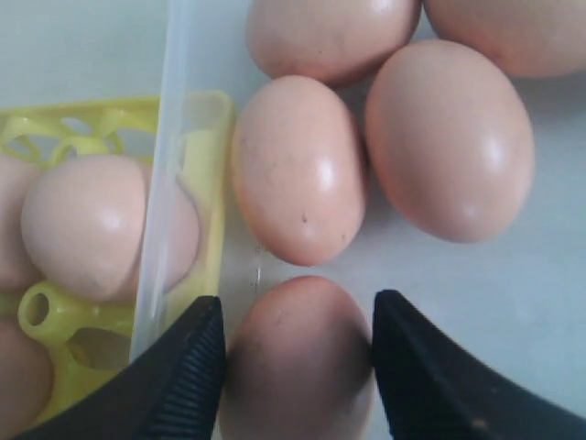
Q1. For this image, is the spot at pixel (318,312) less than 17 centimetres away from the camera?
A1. yes

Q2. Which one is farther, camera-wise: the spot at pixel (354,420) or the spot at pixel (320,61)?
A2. the spot at pixel (320,61)

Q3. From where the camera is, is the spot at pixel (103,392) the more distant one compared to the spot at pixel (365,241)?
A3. no

